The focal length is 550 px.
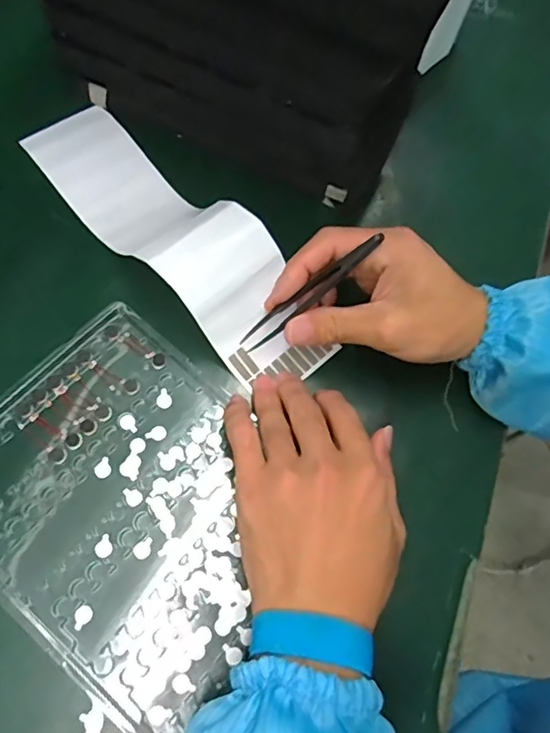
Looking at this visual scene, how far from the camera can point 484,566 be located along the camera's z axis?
1101 mm

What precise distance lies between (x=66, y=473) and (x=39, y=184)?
21.7 centimetres

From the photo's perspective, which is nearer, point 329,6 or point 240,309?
point 329,6

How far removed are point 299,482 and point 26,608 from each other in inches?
6.42

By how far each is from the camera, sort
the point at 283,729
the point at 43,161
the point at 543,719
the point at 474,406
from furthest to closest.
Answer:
the point at 43,161, the point at 474,406, the point at 543,719, the point at 283,729

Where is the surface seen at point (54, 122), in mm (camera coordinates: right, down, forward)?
(-173, -192, 428)

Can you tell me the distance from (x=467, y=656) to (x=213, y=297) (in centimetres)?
102.3

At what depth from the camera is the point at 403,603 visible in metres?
0.32

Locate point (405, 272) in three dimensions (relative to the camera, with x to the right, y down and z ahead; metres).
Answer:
(0.074, -0.053, 0.310)

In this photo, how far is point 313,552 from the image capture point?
0.26 m

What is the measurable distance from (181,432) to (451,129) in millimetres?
372

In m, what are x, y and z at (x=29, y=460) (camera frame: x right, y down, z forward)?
(-0.145, 0.056, 0.324)

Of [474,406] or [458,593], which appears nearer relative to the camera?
[458,593]

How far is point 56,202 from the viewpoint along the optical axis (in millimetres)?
396

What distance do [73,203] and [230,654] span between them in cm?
31.8

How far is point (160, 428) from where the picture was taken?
0.34 m

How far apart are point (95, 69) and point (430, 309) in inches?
11.98

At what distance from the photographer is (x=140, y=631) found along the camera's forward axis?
11.69 inches

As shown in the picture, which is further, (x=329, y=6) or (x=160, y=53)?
(x=160, y=53)

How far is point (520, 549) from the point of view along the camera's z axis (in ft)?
3.61

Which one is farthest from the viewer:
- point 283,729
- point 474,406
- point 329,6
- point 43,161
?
point 43,161

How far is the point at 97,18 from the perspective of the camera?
1.208 feet

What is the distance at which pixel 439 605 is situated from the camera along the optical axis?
0.32 metres
